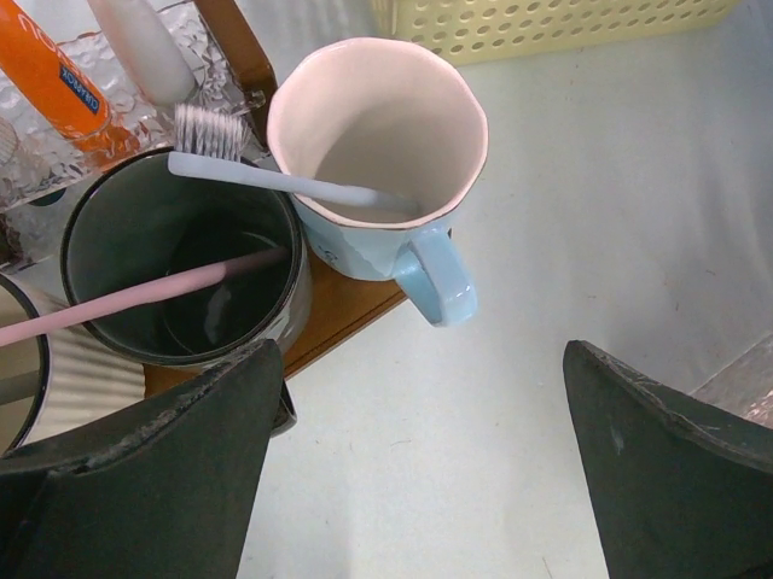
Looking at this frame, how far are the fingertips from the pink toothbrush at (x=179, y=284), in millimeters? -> 124 mm.
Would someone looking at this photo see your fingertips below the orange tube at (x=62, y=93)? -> Yes.
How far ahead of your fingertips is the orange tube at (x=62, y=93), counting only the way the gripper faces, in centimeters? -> 13.5 cm.
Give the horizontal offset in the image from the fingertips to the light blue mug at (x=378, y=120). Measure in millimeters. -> 20 mm left.
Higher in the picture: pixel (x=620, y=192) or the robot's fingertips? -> Pixel (x=620, y=192).
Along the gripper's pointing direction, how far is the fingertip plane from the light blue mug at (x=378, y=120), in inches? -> 5.3 in.
